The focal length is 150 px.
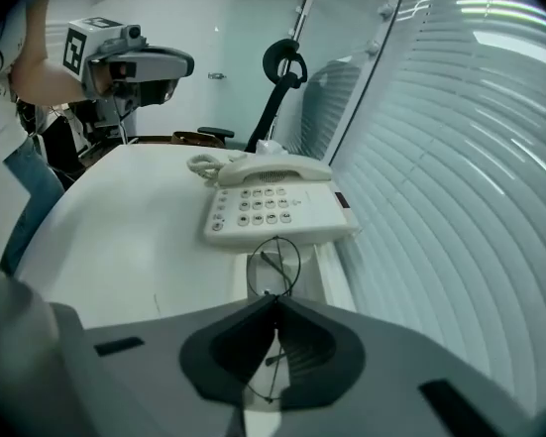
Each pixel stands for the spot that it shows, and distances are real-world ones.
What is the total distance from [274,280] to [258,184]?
15.5 centimetres

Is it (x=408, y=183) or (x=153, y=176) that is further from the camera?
(x=153, y=176)

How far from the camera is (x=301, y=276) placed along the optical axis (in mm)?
194

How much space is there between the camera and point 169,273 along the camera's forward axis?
0.159 meters

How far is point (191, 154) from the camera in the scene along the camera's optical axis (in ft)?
1.185

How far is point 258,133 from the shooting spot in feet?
1.511

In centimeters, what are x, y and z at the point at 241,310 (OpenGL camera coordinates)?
(-1.9, -5.3, -7.7)

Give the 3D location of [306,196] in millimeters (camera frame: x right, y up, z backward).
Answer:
(52, 34, -226)

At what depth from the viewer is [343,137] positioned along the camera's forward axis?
10.76 inches

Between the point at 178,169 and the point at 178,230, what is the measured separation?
0.574ft

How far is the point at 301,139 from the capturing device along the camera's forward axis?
0.610m

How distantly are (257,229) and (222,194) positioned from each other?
94 mm

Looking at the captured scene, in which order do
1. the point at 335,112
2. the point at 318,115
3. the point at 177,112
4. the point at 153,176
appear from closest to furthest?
1. the point at 153,176
2. the point at 335,112
3. the point at 318,115
4. the point at 177,112

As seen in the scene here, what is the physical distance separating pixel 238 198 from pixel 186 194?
108mm

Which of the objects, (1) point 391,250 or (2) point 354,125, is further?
(2) point 354,125

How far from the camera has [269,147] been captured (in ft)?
0.971

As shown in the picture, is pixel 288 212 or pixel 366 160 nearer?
pixel 288 212

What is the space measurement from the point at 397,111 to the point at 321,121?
0.308 meters

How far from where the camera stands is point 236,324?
0.064 m

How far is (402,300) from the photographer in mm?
138

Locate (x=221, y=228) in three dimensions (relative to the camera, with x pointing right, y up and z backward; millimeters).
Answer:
(-68, -13, -195)

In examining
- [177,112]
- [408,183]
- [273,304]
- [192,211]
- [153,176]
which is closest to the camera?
[273,304]

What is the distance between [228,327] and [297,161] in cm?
23.9
